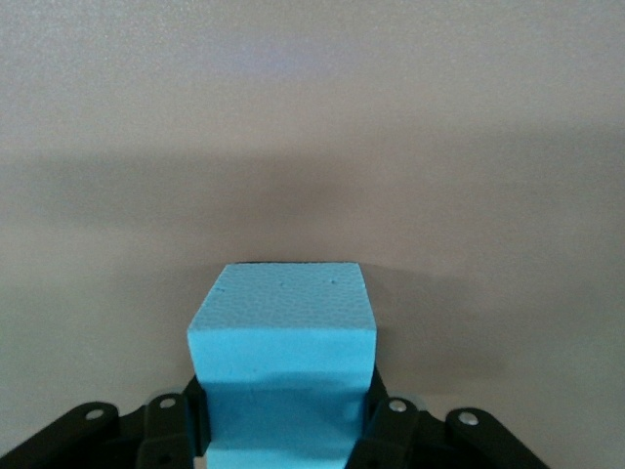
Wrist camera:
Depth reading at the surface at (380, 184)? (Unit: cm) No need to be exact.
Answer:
Maybe 15 cm.
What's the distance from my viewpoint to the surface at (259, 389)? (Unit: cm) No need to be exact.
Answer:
Maybe 12 cm.
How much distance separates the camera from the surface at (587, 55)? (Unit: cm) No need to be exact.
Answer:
The depth is 13 cm.
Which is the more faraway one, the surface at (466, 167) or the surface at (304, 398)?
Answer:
The surface at (466, 167) is the farther one.
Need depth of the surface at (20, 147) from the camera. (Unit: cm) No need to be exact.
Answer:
Estimated at 16 cm.
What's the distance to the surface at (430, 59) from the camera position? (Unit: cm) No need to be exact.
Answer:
Approximately 13 cm.
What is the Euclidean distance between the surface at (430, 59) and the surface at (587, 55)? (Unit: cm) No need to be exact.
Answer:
~5 cm
